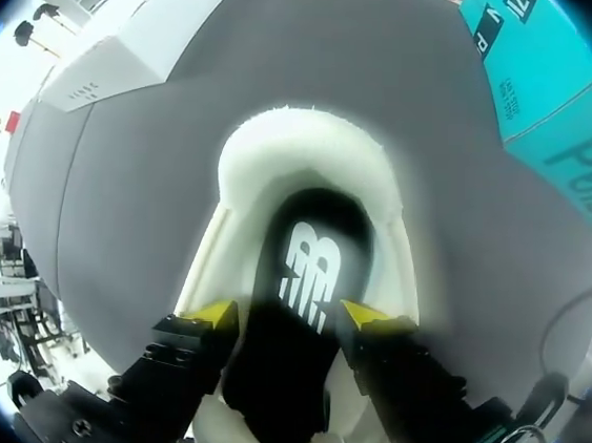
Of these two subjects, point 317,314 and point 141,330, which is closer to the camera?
point 317,314

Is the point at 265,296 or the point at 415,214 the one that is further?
the point at 415,214

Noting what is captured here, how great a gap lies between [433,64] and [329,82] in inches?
4.75

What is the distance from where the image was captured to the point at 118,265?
0.184 metres

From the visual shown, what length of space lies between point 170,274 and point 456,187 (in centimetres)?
25.4

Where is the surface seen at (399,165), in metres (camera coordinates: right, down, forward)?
(0.078, -0.043, 0.152)

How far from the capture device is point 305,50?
6.69 inches

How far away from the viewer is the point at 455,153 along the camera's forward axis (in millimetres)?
146

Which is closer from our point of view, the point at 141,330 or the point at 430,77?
the point at 430,77

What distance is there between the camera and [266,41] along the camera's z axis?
177 mm

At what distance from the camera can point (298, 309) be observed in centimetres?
11.8

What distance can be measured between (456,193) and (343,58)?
157mm

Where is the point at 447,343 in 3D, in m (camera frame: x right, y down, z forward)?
(0.130, 0.104, 0.135)

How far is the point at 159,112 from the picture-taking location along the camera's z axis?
0.188 metres

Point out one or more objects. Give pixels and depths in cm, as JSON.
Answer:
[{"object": "insole", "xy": [308, 267], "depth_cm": 11.8}]

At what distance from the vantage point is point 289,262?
0.395 ft

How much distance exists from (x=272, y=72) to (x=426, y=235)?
0.191 m

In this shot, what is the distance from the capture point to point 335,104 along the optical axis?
16.2 cm
